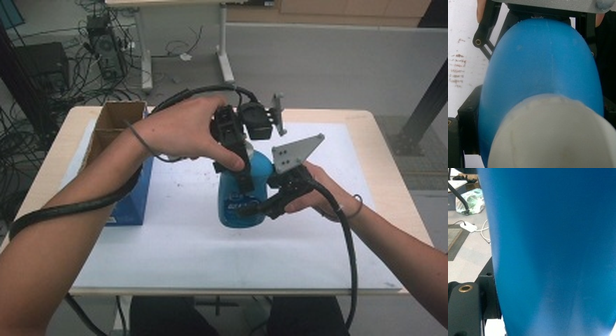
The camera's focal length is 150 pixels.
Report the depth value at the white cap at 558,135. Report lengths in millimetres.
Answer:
57
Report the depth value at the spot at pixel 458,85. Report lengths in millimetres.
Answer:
324
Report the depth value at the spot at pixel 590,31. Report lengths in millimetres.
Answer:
129
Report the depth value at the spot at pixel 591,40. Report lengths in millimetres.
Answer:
132
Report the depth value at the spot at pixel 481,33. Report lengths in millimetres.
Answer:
127
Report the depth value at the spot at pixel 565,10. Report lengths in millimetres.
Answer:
112
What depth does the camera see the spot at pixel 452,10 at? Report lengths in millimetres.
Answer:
312
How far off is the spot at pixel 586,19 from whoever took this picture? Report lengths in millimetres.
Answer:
125
